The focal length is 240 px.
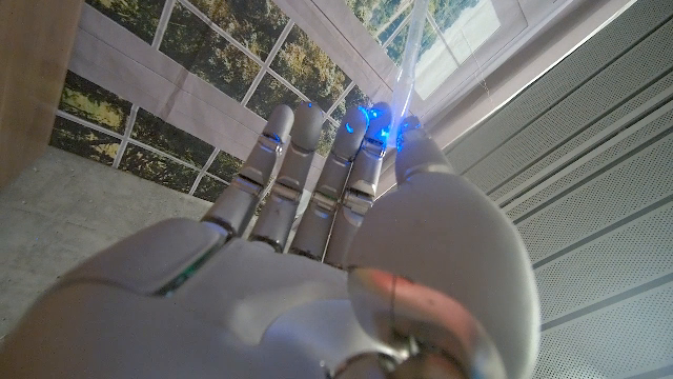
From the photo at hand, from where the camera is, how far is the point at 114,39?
48.6 cm

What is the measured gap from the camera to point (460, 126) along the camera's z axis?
2.465 feet

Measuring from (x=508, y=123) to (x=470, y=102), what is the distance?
882mm

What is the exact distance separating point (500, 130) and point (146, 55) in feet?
5.283

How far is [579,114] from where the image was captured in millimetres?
1137

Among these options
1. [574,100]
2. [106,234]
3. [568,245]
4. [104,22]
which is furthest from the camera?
[574,100]

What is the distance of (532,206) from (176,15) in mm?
1466

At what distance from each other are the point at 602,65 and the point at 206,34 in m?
1.714

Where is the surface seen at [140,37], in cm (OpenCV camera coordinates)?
(-41.9, -30.9, 49.1)

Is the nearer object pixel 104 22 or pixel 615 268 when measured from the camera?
pixel 104 22

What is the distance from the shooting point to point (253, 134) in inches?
26.93

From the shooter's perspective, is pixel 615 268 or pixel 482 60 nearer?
pixel 482 60

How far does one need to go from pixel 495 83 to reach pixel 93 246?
111.5 centimetres

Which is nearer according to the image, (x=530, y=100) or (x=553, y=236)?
(x=553, y=236)

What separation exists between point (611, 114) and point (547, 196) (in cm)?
42.2

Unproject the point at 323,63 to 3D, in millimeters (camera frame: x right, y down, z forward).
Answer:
(-43, -309, 588)

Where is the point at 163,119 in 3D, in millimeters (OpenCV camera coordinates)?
(-461, -188, 611)

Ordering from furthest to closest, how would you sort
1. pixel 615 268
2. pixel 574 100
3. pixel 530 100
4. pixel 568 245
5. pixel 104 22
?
1. pixel 530 100
2. pixel 574 100
3. pixel 568 245
4. pixel 615 268
5. pixel 104 22

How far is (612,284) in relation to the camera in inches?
34.31

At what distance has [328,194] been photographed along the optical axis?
0.422 ft

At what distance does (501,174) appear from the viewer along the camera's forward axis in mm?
1283

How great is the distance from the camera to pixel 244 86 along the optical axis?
0.591 m

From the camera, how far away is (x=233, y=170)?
75.5cm
